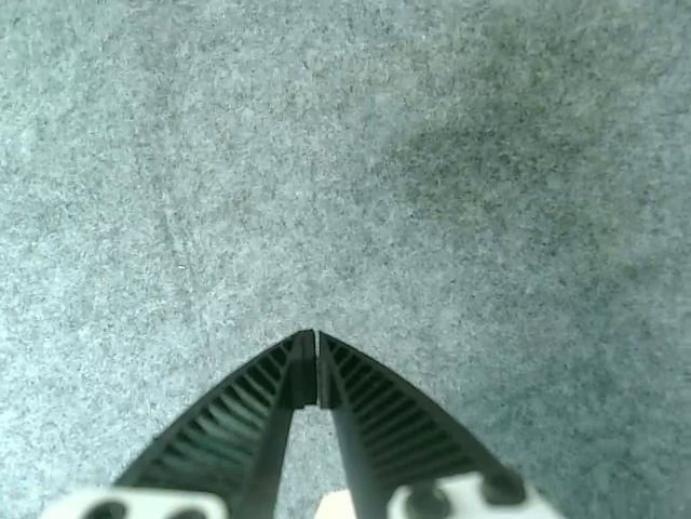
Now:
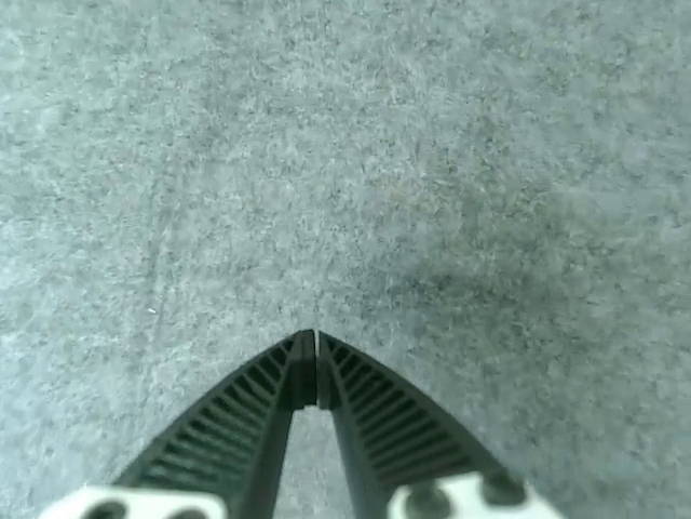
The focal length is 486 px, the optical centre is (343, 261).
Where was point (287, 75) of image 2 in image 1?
[206, 6]
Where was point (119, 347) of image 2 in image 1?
[169, 306]
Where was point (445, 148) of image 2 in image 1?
[377, 10]
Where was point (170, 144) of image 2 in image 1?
[132, 117]
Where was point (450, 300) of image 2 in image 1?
[432, 155]
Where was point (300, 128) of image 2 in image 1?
[237, 51]
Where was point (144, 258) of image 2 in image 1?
[156, 227]
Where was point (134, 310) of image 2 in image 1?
[167, 273]
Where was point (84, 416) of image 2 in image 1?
[167, 369]
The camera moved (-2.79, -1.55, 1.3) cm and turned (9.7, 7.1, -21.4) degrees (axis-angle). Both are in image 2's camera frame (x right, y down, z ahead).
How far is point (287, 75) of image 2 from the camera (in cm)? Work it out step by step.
Match in image 1: (206, 6)
Lens distortion: small
Without the rotation = (206, 6) rotated by (-9.7, -7.1, 21.4) degrees = (238, 55)
Parallax in x = 238 - 287 = -49 px
Pixels from centre = 238 - 343 = -105 px
Depth = (focal length * move right - pixels from centre * move ahead) / parallax = (486 * (-2.79) - (-105) * 1.3) / (-49) = (-1355.94 - (-136.5)) / (-49) = -1219.44 / (-49) = 24.9 cm
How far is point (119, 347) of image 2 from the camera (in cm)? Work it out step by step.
Match in image 1: (169, 306)
Lens distortion: small
Without the rotation = (169, 306) rotated by (-9.7, -7.1, 21.4) degrees = (74, 310)
Parallax in x = 74 - 119 = -45 px
Pixels from centre = 74 - 343 = -269 px
Depth = (focal length * move right - pixels from centre * move ahead) / parallax = (486 * (-2.79) - (-269) * 1.3) / (-45) = (-1355.94 - (-349.7)) / (-45) = -1006.24 / (-45) = 22.4 cm
